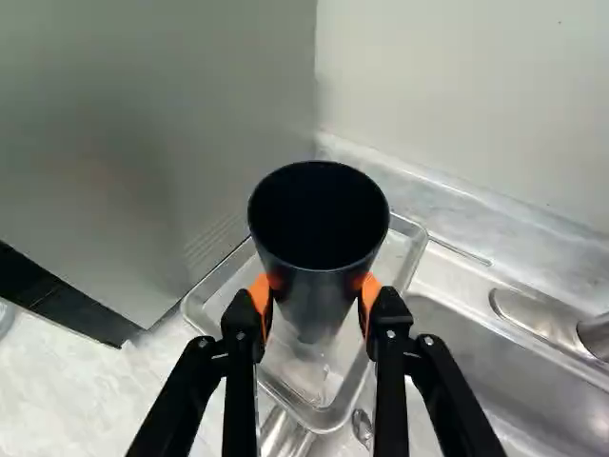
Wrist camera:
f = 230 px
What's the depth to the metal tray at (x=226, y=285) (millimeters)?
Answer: About 328 mm.
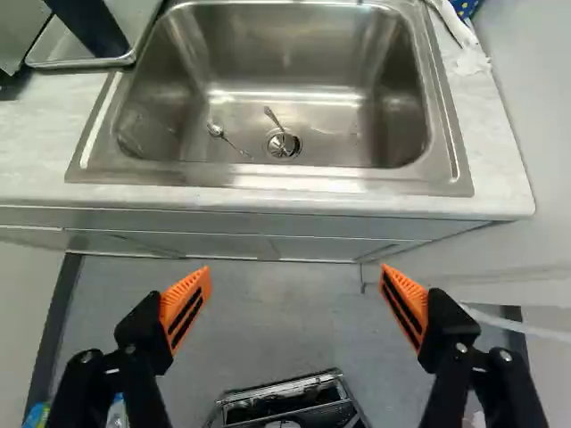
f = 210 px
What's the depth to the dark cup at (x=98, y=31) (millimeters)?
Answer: About 346 mm.
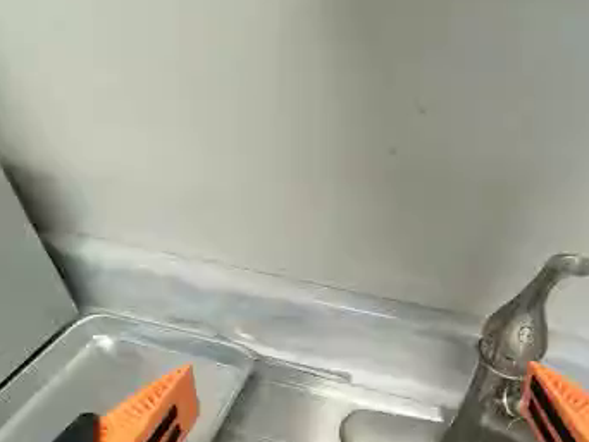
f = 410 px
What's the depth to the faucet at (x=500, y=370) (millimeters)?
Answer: About 273 mm.
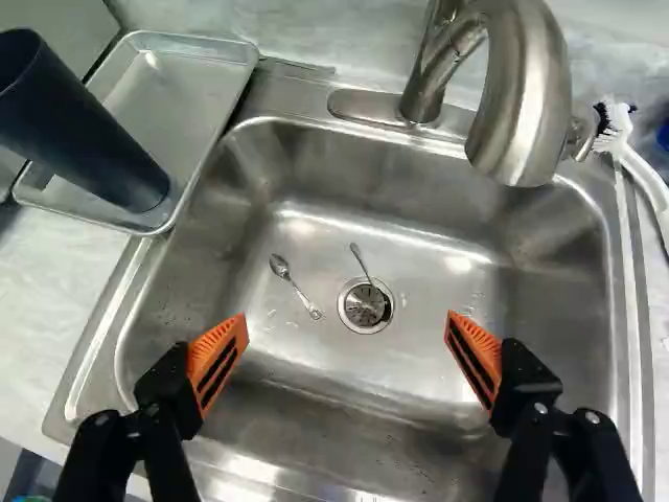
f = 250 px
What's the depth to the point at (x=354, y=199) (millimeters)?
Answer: About 491 mm.
